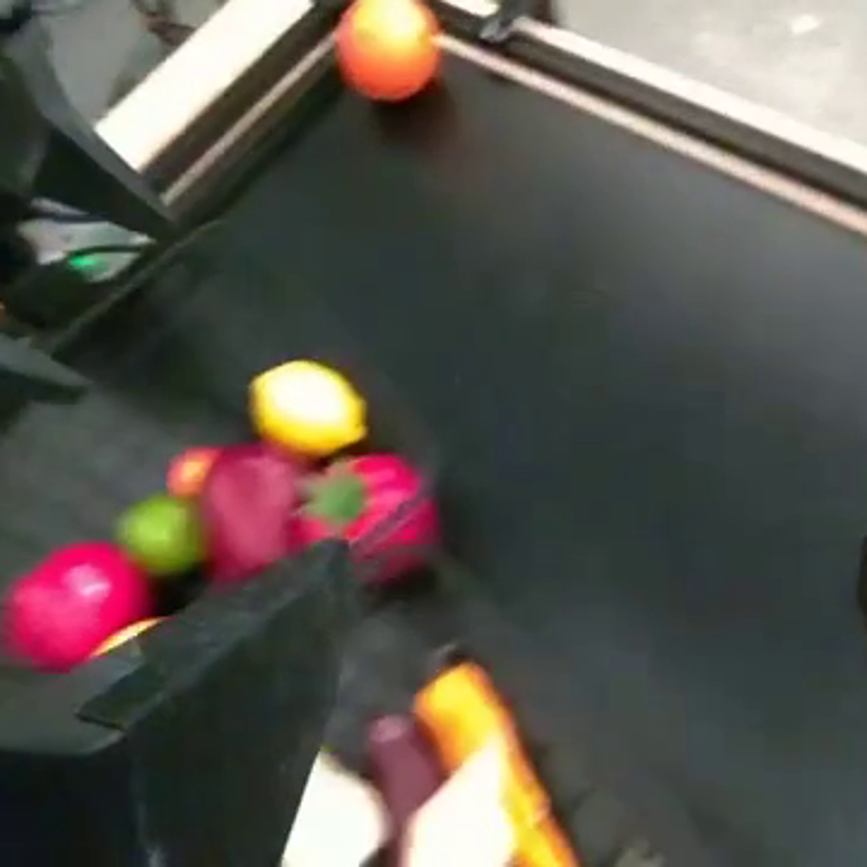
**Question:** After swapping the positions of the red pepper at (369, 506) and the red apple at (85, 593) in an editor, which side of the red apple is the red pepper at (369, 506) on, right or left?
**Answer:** left

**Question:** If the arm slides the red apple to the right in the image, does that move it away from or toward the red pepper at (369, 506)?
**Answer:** toward

